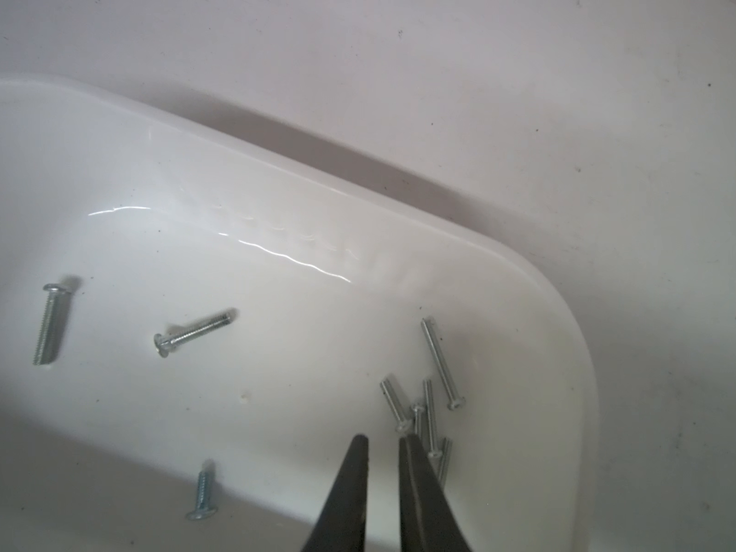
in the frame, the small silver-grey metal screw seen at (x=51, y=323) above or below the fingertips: above
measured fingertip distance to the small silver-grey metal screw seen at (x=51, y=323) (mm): 162
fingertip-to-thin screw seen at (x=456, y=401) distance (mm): 74
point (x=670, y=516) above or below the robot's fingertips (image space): below
